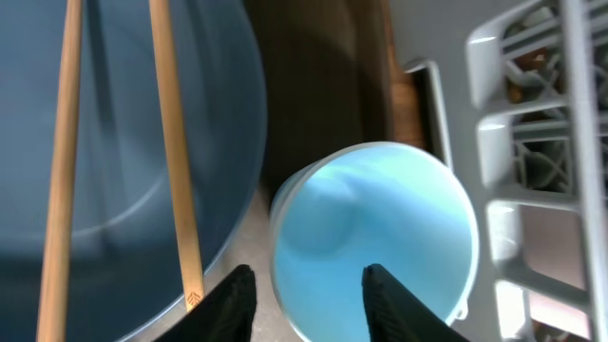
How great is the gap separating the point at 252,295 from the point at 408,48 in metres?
0.16

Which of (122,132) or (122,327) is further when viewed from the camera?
(122,132)

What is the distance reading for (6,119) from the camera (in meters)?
0.14

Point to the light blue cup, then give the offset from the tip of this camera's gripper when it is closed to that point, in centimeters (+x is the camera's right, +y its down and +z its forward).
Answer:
(381, 223), offset (3.9, -0.7, 6.2)

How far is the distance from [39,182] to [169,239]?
0.07m

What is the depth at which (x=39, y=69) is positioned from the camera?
0.15m

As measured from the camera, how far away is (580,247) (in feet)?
0.39

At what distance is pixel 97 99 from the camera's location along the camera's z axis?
15.4cm

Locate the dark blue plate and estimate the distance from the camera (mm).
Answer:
[113, 113], 156 mm

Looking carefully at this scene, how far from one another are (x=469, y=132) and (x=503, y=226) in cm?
4.8

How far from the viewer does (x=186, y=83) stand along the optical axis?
0.16 metres

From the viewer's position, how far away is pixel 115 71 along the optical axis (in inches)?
6.15

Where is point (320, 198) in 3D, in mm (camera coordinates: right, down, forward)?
(8, 15, 179)

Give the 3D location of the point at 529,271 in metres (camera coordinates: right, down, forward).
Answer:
(0.104, 0.046, 0.142)

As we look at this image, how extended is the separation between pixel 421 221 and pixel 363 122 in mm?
81

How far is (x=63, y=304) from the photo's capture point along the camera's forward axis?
113 mm

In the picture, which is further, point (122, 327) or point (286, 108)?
point (286, 108)

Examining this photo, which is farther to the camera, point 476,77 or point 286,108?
point 286,108

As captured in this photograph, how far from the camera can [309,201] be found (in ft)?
0.58
